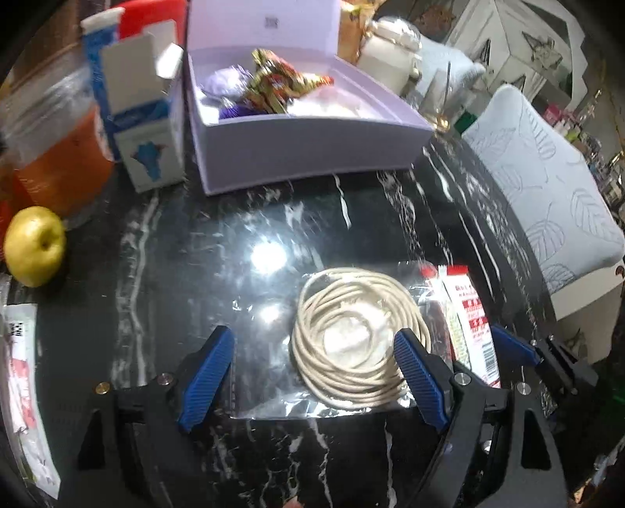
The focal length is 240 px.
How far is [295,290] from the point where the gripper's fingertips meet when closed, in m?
0.03

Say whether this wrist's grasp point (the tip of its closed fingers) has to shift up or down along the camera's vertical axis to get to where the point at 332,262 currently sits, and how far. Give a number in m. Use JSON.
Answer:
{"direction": "up", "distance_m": 0.036}

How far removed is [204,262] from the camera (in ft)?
0.44

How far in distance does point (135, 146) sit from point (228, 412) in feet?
0.55

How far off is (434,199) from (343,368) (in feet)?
0.67

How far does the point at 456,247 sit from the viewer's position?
0.20 metres

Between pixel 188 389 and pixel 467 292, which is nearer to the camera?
pixel 188 389

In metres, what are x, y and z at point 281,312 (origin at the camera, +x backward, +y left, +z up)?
(-0.134, 0.017, -0.027)

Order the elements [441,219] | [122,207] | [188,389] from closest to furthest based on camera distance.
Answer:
[188,389] < [122,207] < [441,219]

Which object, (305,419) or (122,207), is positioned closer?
(305,419)

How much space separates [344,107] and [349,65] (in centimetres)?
11.3

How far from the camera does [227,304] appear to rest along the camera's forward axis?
0.420ft

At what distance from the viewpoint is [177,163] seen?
14.2cm

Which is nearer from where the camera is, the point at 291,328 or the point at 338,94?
the point at 291,328

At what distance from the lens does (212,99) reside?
20.6cm

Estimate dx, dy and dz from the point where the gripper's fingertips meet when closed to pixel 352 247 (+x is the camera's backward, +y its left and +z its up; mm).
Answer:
(-38, -29, 47)

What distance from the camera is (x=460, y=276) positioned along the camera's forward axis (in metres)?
0.17

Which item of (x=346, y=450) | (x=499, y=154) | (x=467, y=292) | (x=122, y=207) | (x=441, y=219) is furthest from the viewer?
(x=499, y=154)

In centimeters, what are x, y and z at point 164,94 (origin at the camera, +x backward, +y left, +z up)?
(-9.2, 8.4, 9.8)

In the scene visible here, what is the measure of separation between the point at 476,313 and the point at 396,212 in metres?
0.11

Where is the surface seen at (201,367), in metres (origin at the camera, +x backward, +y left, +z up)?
(-0.078, 0.041, -0.039)

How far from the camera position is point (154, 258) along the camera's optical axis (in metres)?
0.13

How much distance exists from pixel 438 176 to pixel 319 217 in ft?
0.63

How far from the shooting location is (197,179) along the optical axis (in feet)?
0.53

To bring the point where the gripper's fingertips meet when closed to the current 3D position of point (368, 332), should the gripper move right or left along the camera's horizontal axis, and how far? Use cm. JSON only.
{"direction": "right", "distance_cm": 3.4}

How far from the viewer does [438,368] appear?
79 millimetres

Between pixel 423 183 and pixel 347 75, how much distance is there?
201mm
